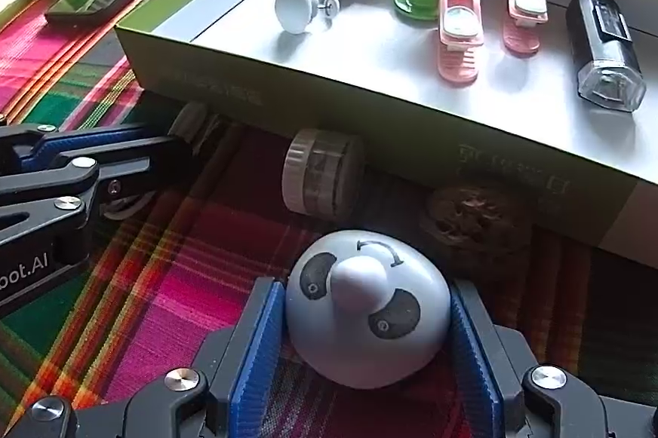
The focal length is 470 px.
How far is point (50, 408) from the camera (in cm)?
6.3
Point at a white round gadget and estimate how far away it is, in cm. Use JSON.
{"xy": [368, 305], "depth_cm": 10.6}
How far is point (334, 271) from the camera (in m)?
0.111
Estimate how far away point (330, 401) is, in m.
0.112
